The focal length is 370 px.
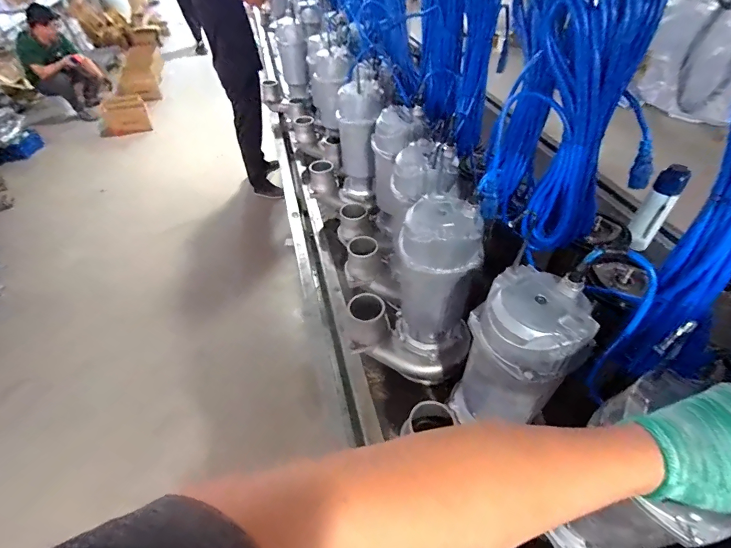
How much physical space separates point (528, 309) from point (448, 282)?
0.169 metres

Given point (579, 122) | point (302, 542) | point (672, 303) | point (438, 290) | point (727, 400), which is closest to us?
point (302, 542)

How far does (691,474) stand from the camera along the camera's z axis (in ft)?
0.827

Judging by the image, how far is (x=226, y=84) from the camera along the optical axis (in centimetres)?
251.6

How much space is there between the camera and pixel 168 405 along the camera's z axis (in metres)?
2.177

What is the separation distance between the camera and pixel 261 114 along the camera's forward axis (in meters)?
2.657

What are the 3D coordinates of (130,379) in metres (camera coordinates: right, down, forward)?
(-1.380, 0.618, 2.160)

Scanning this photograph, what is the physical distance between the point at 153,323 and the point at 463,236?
7.416ft

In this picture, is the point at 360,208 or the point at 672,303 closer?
the point at 672,303

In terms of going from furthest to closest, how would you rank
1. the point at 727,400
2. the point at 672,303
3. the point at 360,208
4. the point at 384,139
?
the point at 360,208 > the point at 384,139 > the point at 672,303 > the point at 727,400

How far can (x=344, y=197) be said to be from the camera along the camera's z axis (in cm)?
114.2

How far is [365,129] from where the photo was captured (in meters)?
0.980

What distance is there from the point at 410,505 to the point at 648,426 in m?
0.207

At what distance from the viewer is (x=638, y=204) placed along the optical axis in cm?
101.1

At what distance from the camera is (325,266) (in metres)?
1.049

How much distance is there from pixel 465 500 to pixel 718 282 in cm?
34.4

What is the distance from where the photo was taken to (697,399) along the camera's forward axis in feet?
0.935

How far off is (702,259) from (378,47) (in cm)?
104.3

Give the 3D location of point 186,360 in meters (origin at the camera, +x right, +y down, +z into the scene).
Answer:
(-1.102, 0.532, 2.264)

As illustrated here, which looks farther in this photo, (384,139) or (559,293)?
(384,139)

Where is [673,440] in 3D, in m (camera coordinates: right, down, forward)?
(0.220, 0.119, 0.263)

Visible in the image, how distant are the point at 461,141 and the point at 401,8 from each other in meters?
0.520

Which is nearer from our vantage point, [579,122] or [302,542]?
[302,542]
